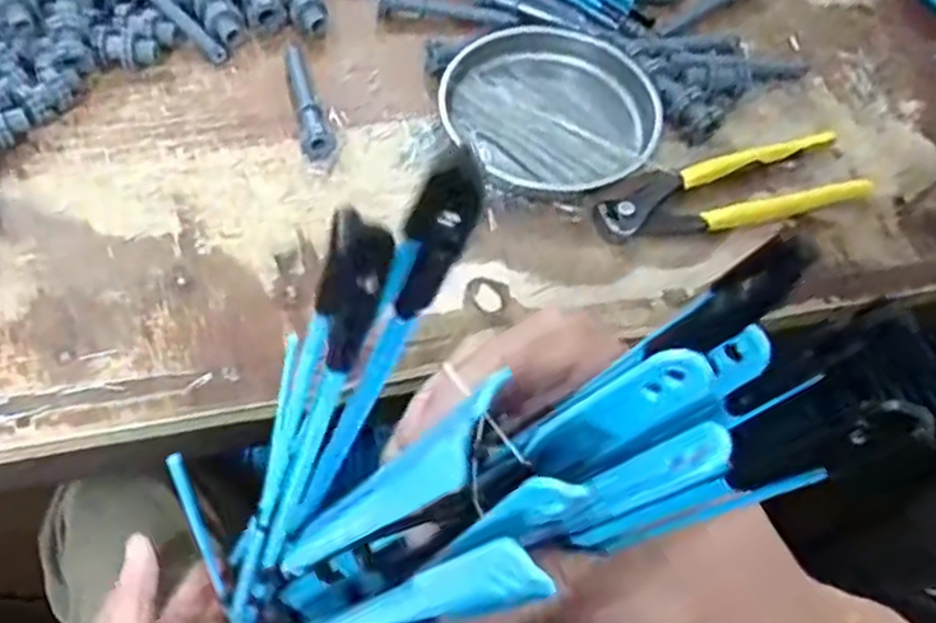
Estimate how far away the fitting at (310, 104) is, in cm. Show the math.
Opposite edges: (298, 45), (322, 162)
True size parallel to the image plane ≈ 7.3 cm
Apparent size = √((322 - 298)² + (162 - 45)²) = 119 px
Focal length ≈ 820 px
Depth = focal length × true size / apparent size = 820 × 7.3 / 119 = 50.3 cm
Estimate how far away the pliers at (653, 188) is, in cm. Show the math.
Opposite edges: (605, 236), (867, 180)
True size parallel to the image plane ≈ 15.8 cm
Apparent size = √((867 - 605)² + (236 - 180)²) = 268 px
Depth = focal length × true size / apparent size = 820 × 15.8 / 268 = 48.3 cm
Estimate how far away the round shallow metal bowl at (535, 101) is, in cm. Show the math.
Opposite edges: (438, 111), (663, 111)
True size parallel to the image plane ≈ 14.0 cm
Apparent size = 663 - 438 = 225 px
Depth = focal length × true size / apparent size = 820 × 14.0 / 225 = 51.0 cm
